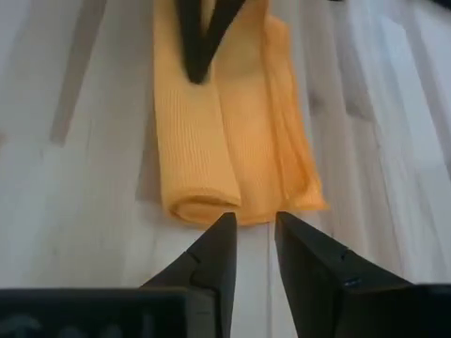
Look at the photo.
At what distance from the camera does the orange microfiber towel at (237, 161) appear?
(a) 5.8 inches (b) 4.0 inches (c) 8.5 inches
c

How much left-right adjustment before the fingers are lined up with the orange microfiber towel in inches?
Left by 0.1 inches

